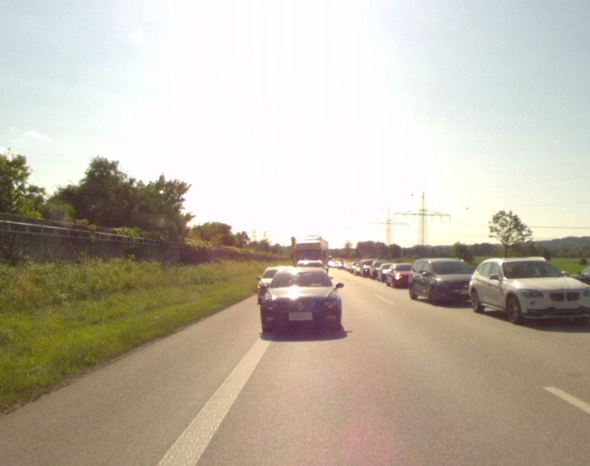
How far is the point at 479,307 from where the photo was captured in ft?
45.1

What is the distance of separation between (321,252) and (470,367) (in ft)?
118

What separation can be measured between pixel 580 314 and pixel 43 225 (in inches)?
609

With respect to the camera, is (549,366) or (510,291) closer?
(549,366)

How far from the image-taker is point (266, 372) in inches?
294

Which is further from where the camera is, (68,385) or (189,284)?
(189,284)

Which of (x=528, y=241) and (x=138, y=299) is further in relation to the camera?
(x=528, y=241)

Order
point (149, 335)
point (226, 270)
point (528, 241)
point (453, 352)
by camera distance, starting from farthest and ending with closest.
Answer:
point (528, 241) → point (226, 270) → point (149, 335) → point (453, 352)

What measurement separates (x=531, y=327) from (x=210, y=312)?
33.1 ft

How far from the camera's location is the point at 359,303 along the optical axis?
1904 cm

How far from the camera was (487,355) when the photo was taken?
329 inches

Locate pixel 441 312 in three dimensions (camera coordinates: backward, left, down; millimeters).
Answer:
(-15177, -4638, 2510)

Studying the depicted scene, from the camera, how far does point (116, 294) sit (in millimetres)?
17530

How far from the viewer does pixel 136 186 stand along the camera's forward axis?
27.9 m

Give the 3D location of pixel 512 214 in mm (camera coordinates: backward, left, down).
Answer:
(-67116, -30071, -2378)

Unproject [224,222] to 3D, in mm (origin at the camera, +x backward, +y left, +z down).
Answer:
(-57577, 7925, -1076)

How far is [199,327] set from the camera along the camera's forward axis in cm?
1338

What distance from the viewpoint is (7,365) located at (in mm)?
7854

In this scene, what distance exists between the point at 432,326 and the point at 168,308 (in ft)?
33.2

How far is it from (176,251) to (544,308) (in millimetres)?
24456

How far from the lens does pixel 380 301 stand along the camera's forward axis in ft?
65.4

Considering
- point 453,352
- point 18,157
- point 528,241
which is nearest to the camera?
point 453,352

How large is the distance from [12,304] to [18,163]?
6.66 metres
